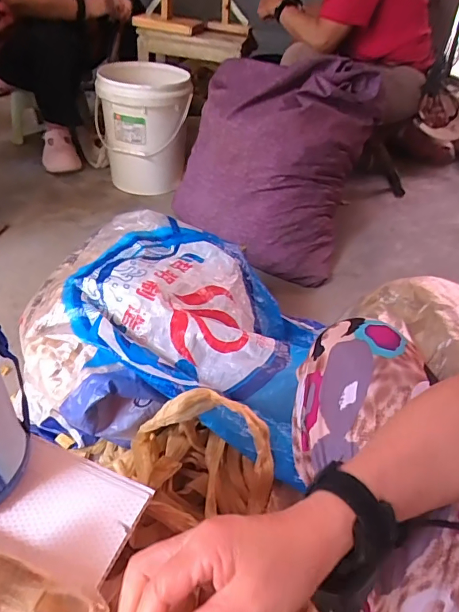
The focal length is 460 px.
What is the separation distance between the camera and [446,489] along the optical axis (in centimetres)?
33.0

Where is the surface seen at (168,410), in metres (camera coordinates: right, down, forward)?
(-0.083, 0.141, 0.614)

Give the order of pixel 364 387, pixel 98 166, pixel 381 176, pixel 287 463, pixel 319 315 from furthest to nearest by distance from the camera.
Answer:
pixel 381 176
pixel 98 166
pixel 319 315
pixel 287 463
pixel 364 387

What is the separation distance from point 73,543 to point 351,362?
0.276 meters

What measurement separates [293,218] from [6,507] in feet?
3.213

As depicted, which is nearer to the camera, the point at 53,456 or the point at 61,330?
the point at 53,456

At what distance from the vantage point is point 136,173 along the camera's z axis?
1.468 m

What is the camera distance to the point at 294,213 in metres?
1.184

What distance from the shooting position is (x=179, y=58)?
154.9cm

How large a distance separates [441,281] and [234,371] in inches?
23.48

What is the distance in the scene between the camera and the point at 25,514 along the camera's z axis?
0.344 m

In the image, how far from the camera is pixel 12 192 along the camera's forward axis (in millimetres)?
1599

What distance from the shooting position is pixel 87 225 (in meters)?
1.340

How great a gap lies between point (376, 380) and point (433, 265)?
1.088 metres

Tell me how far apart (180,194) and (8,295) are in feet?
1.733

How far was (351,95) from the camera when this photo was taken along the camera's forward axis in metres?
1.198

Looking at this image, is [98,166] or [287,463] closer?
[287,463]

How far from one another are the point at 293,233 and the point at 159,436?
26.46 inches

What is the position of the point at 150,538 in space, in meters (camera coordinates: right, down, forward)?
(-0.104, 0.308, 0.603)

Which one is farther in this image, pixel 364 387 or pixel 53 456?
pixel 364 387

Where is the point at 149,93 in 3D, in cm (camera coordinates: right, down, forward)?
(-22.1, -58.9, 126.1)

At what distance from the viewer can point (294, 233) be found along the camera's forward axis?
1.190 m

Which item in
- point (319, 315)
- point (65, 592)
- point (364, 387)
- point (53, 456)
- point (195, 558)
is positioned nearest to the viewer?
point (195, 558)
